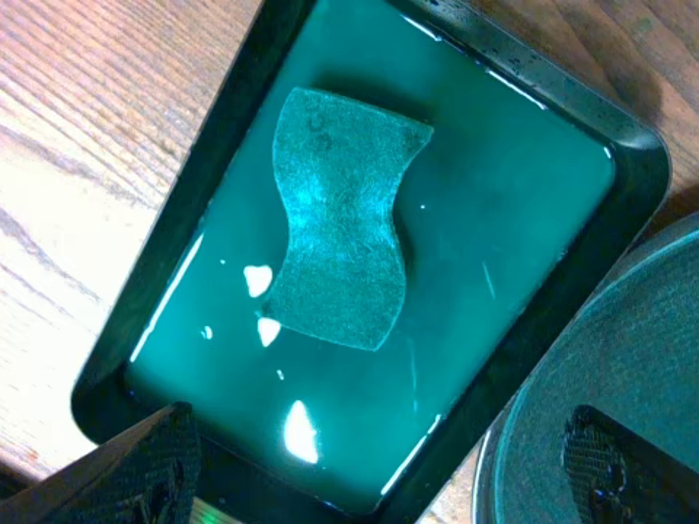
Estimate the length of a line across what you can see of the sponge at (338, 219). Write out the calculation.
Physical size ≈ 11.3 cm
Endpoints: (319, 338), (358, 103)
Apparent size = sqrt((358 - 319)^2 + (338 - 103)^2) = 238 px
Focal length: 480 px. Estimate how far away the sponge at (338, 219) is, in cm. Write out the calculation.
Distance = focal length * physical size / apparent size = 480 * 11.3 / 238 = 22.8 cm
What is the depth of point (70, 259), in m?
0.263
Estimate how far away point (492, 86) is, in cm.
23.0
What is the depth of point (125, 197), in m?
0.253
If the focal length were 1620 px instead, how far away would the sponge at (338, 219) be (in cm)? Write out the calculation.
Distance = focal length * physical size / apparent size = 1620 * 11.3 / 238 = 76.9 cm
